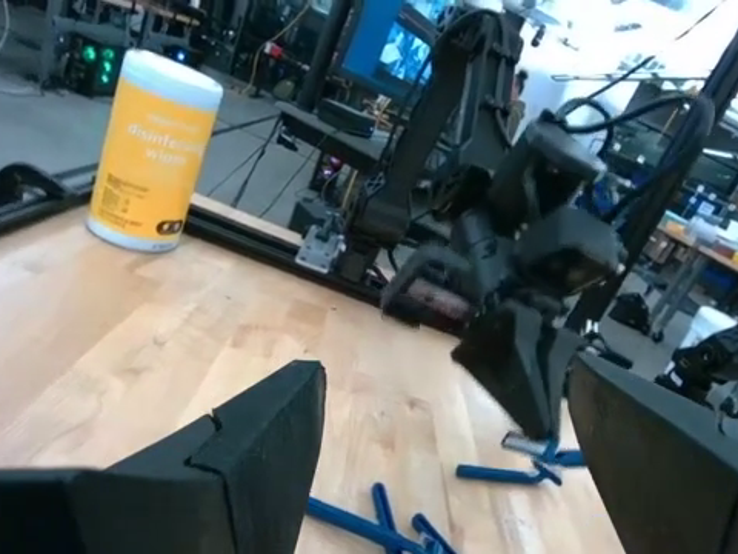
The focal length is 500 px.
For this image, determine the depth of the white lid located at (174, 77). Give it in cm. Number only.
54.9

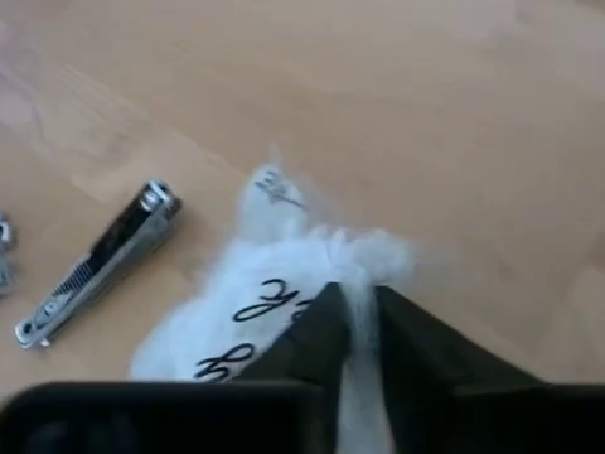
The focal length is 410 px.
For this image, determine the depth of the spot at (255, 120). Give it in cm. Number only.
18.3

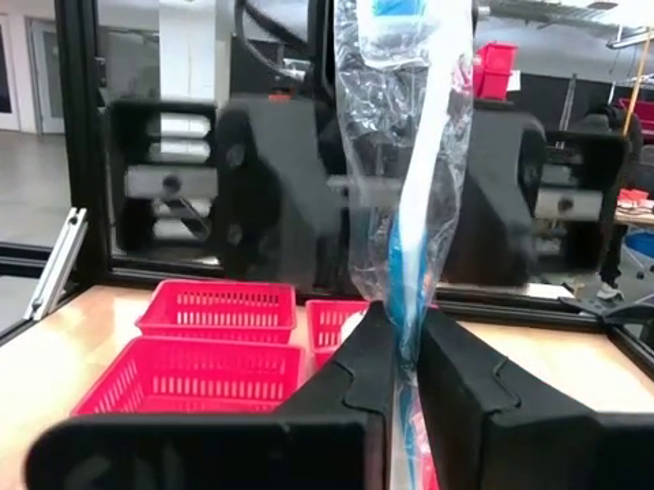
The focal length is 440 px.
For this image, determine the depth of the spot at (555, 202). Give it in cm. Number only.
16.0

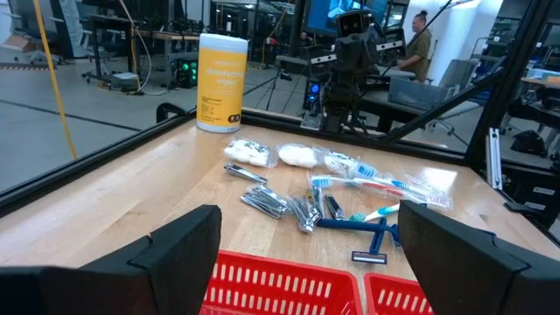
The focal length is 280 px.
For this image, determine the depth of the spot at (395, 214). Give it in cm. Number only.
44.2

